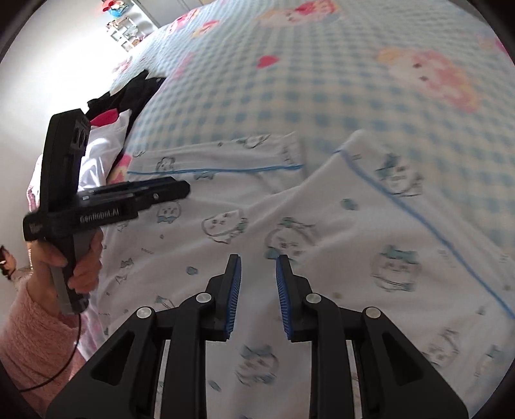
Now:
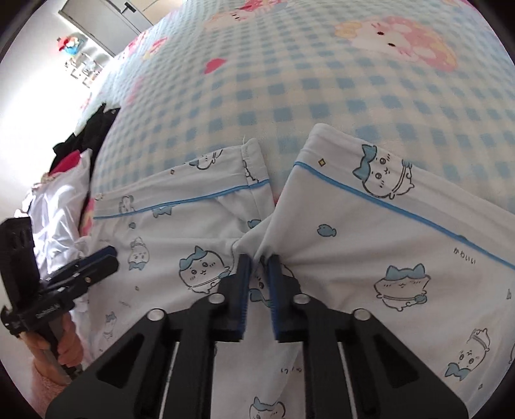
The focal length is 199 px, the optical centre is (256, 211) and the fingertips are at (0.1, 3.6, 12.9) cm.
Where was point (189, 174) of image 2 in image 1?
[235, 149]
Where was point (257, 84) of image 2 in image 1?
[304, 89]
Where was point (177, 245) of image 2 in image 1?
[211, 206]
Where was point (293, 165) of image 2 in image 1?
[332, 153]
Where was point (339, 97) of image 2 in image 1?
[369, 116]
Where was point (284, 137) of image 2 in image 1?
[319, 138]
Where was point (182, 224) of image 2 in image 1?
[219, 188]
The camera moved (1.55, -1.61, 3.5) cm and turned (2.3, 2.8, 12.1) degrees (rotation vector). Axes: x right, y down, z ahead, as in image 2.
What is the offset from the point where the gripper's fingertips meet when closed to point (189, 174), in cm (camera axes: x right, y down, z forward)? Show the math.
Match in image 1: (235, 149)
Lens distortion: too large to triangulate
Depth ≈ 16.4 cm
Right of the camera ≈ -5.8 cm
Down from the camera ≈ -3.2 cm
Offset = (right, down, depth) − fingertips = (-5.8, -3.2, 16.4) − (0.1, 3.6, 12.9) = (-5.9, -6.8, 3.5) cm
Between the fingers? no
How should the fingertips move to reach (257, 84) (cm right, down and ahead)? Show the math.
Match in image 1: (304, 89)
Lens distortion: too large to triangulate
Depth ≈ 16.8 cm
Right of the camera ≈ 0.1 cm
Down from the camera ≈ -12.4 cm
Offset = (right, down, depth) − fingertips = (0.1, -12.4, 16.8) − (0.1, 3.6, 12.9) = (0.0, -16.0, 3.9) cm
Between the fingers? no
